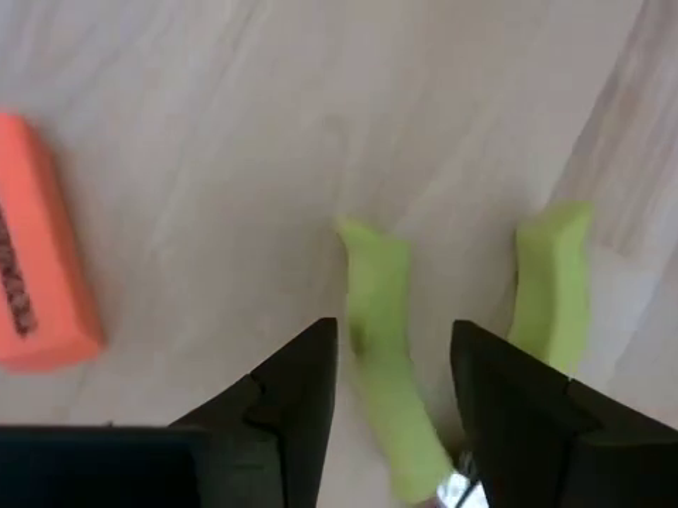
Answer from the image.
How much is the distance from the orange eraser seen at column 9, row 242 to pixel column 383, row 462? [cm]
~11 centimetres

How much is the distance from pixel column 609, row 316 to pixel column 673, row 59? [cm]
~8 centimetres

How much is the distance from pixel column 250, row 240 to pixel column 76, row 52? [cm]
~6 centimetres

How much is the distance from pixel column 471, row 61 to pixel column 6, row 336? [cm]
~13 centimetres

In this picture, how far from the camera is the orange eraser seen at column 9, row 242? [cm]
~10 centimetres

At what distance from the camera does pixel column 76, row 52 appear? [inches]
~4 inches

